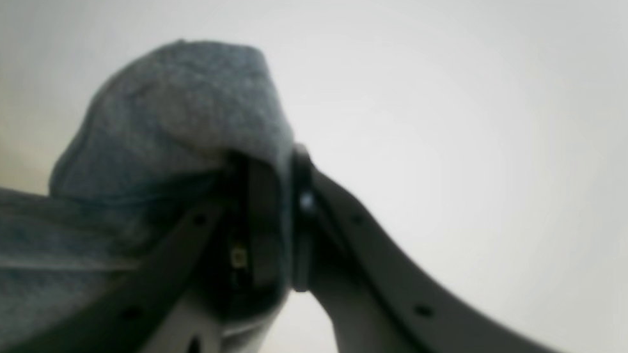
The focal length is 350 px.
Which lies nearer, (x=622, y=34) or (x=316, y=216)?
(x=316, y=216)

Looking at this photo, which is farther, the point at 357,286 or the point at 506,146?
the point at 506,146

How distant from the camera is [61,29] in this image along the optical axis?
51.5 centimetres

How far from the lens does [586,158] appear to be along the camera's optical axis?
1.699 ft

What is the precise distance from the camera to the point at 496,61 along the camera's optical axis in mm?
483

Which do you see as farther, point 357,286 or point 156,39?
point 156,39

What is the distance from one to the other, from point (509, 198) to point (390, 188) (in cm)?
17.0

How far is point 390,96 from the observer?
1.670ft

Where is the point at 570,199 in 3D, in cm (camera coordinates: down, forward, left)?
(3.4, 53.7, -36.5)

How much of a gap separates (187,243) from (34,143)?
723 millimetres

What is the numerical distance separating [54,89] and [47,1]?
13.6cm

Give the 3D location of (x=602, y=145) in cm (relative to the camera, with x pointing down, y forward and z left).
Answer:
(-4.1, 51.1, -38.7)

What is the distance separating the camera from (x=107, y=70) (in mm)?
536

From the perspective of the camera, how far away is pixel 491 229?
0.56 meters

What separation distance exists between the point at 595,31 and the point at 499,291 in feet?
1.25

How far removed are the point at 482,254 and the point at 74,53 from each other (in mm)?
718

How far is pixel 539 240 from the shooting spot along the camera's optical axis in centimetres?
55.7

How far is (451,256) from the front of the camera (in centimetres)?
57.1

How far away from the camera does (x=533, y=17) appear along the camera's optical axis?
18.17 inches

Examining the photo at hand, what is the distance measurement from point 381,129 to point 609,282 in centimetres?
41.9

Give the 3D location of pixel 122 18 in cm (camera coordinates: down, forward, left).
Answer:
(-23.7, 50.4, 28.7)
